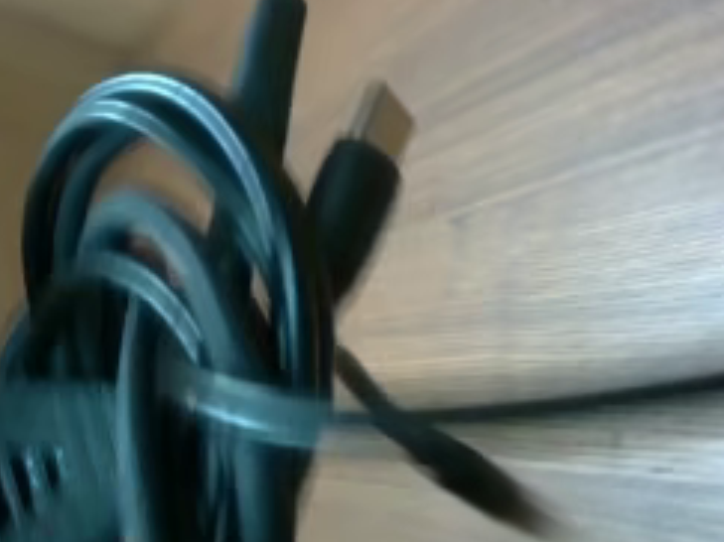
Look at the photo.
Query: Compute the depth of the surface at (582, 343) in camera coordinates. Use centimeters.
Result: About 35cm
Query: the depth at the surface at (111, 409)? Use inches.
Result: About 5in
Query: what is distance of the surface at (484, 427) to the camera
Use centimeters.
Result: About 38cm
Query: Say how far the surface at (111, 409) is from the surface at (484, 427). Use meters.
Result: About 0.26m
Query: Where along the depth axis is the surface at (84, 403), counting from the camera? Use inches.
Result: About 5in
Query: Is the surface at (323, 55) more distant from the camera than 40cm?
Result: Yep
